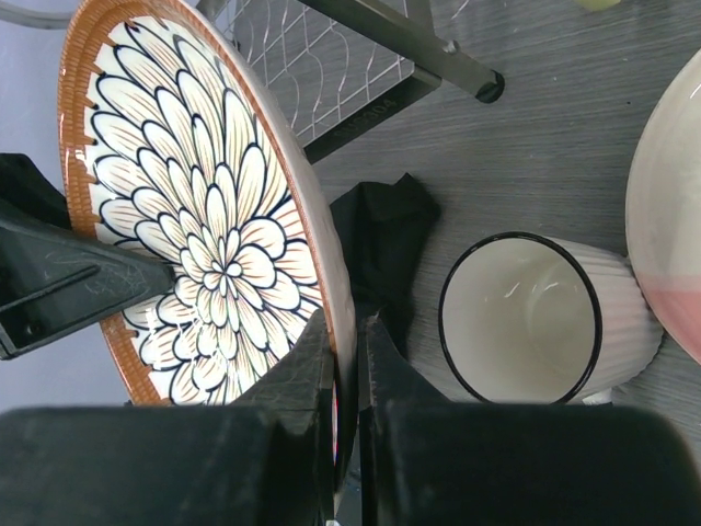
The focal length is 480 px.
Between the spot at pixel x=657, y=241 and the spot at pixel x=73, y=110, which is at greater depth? spot at pixel x=657, y=241
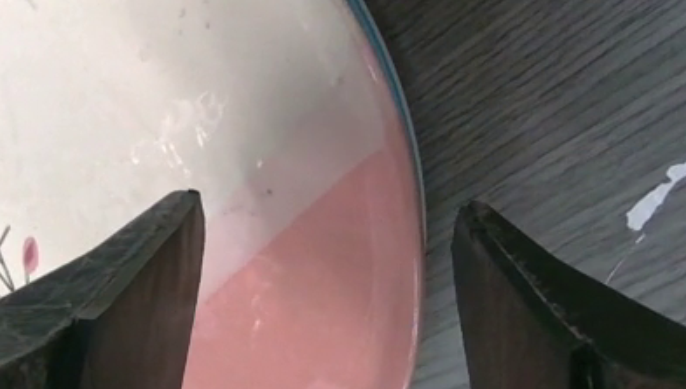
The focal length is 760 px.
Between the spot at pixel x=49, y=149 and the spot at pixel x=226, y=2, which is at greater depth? spot at pixel x=49, y=149
